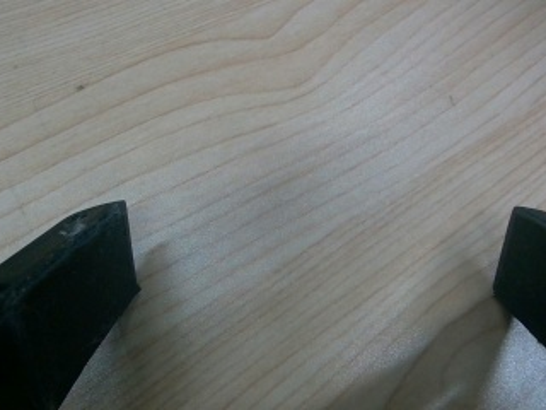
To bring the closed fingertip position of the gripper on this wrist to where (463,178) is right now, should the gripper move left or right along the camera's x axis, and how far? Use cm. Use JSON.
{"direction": "right", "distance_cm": 4.5}

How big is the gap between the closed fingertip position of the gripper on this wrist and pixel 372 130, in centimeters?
3.7

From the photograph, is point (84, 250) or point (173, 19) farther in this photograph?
point (173, 19)

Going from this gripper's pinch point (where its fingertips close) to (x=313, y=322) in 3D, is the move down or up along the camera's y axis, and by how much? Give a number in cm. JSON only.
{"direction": "down", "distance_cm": 2.1}

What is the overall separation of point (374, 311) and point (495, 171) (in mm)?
58

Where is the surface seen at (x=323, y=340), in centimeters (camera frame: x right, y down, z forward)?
(1.2, 3.3, 9.0)

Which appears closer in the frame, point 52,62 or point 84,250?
point 84,250

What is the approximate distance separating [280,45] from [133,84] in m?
0.052

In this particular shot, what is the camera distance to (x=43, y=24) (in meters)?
0.137

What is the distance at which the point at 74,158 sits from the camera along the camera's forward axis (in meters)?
0.112

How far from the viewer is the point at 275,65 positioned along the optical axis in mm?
127

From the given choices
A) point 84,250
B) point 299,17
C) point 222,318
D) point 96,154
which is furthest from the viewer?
point 299,17

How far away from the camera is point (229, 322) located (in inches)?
3.62

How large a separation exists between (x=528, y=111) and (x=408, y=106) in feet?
0.129

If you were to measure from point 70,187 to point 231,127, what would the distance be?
50 mm

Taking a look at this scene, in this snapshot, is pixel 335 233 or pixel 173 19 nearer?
pixel 335 233

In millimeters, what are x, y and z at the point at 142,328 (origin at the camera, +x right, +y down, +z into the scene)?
(-32, 31, 92)

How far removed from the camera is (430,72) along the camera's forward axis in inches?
4.95

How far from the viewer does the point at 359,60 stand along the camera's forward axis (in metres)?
0.128

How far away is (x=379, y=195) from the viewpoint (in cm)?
10.6

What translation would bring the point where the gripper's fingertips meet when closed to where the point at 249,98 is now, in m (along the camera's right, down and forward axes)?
(-0.019, -0.042, 0.008)

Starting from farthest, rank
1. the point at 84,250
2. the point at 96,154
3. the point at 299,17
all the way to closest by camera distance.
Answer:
the point at 299,17 → the point at 96,154 → the point at 84,250

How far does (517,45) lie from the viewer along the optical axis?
131 millimetres

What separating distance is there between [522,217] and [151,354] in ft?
0.291

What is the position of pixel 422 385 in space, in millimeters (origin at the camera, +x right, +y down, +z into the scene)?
(35, 42, 86)

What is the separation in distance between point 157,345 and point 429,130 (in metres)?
0.100

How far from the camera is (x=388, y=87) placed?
123mm
